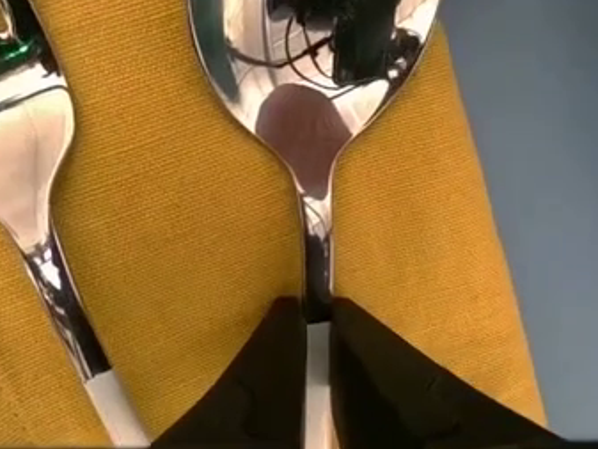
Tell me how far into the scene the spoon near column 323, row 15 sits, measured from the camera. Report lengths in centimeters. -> 9.1
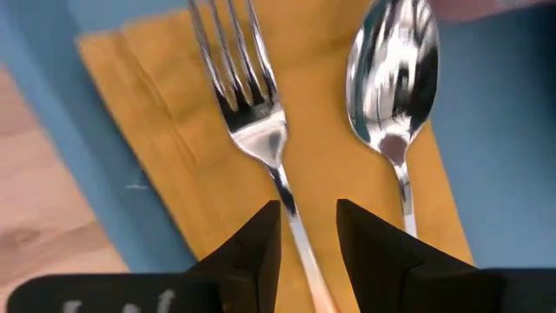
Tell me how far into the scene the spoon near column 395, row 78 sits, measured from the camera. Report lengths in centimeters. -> 11.7
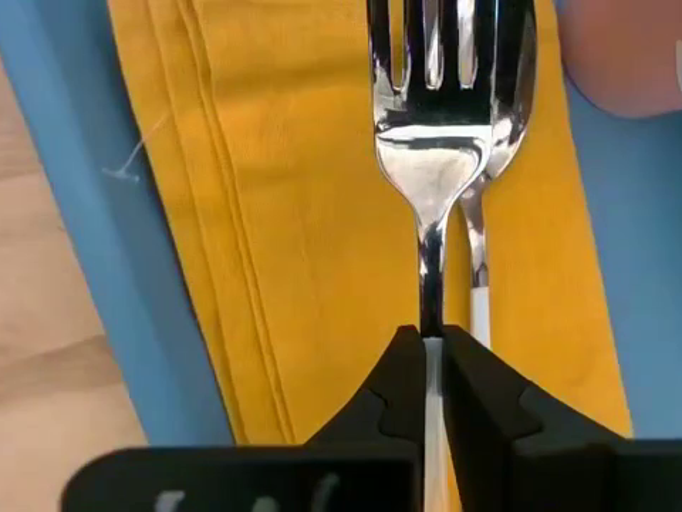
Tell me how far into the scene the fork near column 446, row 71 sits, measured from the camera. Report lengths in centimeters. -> 9.3
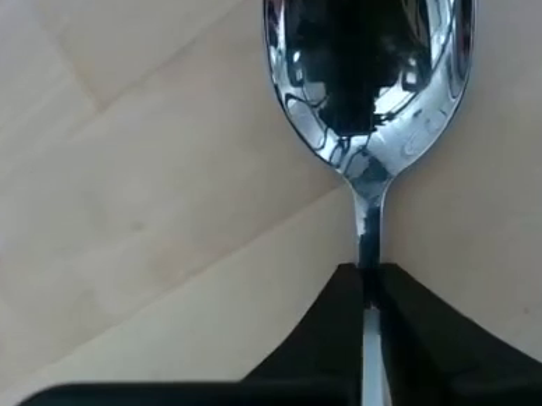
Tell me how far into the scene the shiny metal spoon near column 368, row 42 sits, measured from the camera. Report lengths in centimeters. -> 9.1
